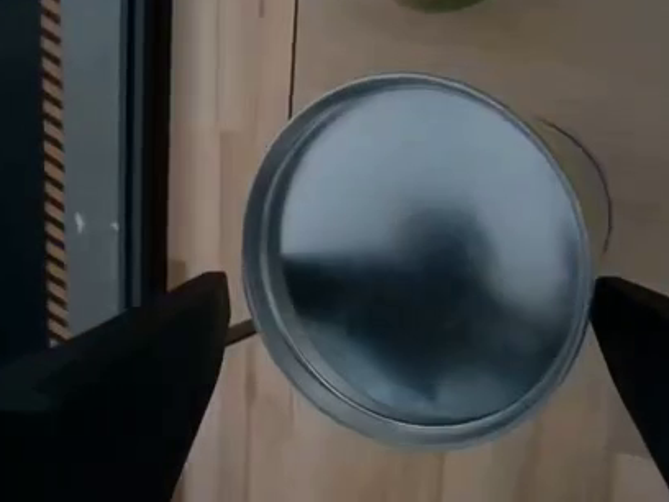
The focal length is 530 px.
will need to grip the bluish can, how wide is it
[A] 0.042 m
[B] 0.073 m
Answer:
[B] 0.073 m
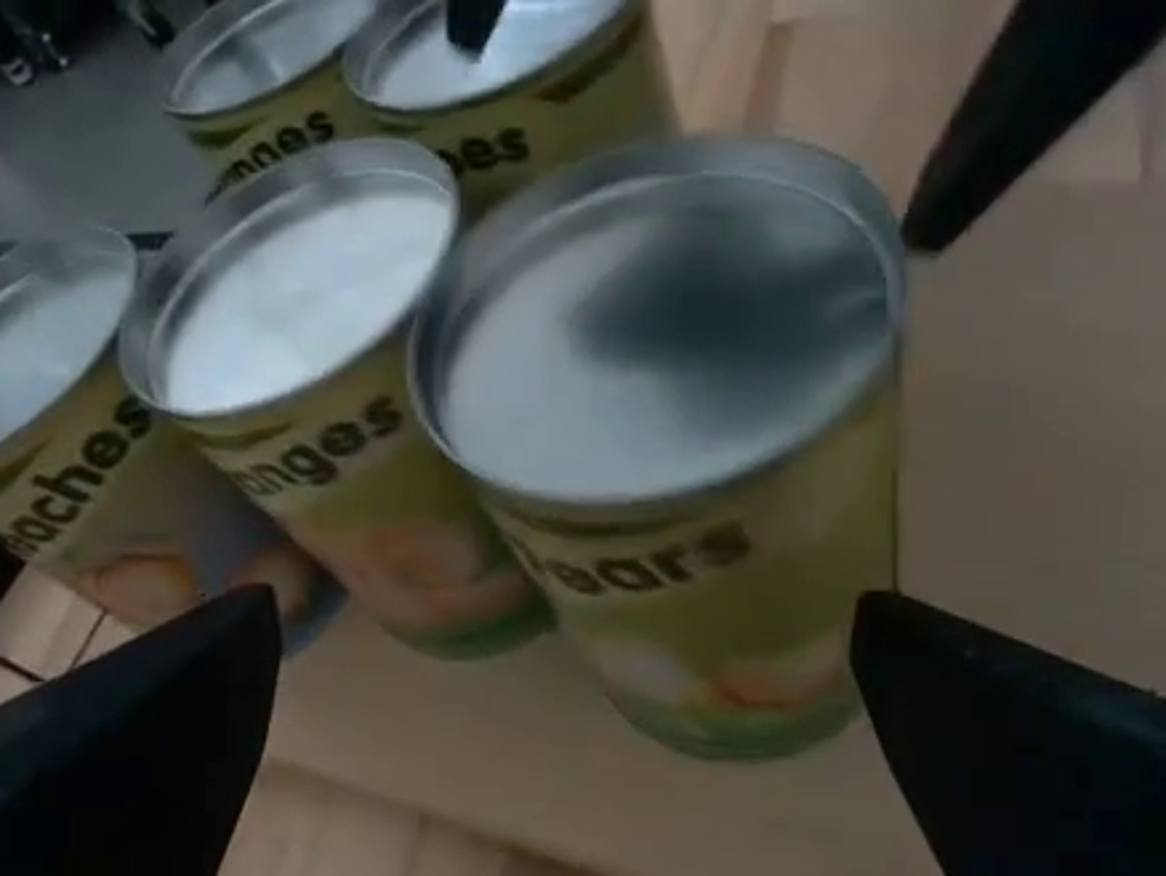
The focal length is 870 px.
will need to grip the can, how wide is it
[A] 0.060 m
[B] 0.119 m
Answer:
[A] 0.060 m
